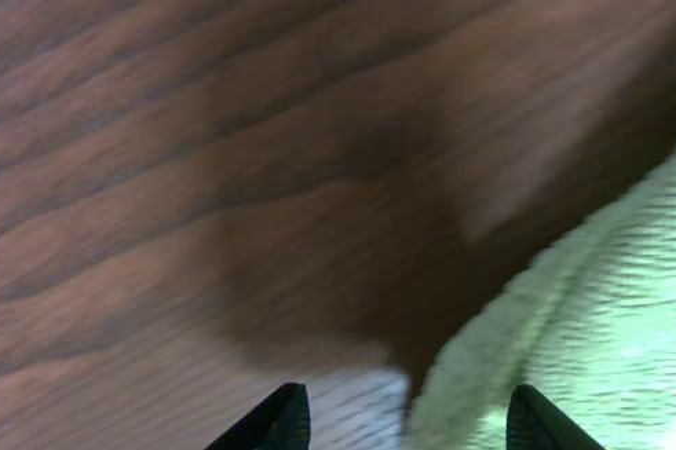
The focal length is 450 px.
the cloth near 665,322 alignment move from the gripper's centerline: right by 5.5 cm and up by 1.8 cm
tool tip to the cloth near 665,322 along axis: 0.6 cm
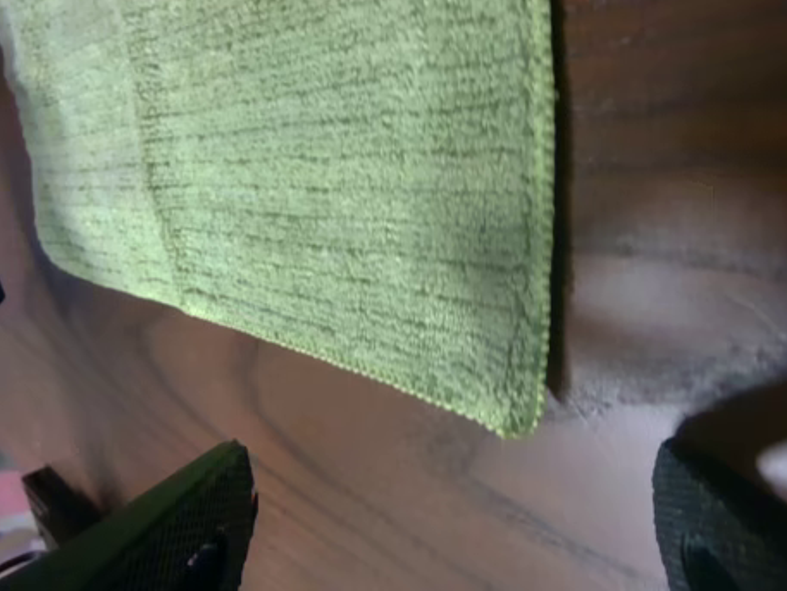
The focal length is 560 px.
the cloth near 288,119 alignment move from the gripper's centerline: left by 3.8 cm and up by 5.0 cm
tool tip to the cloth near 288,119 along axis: 6.6 cm
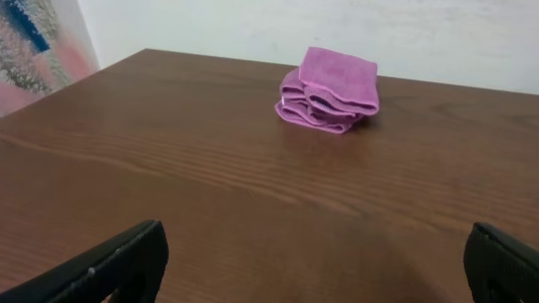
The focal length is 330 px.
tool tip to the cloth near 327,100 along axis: 31.1 cm
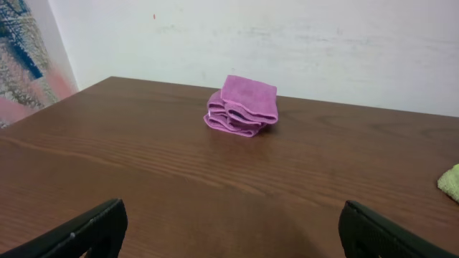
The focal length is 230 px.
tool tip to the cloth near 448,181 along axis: 19.4 cm
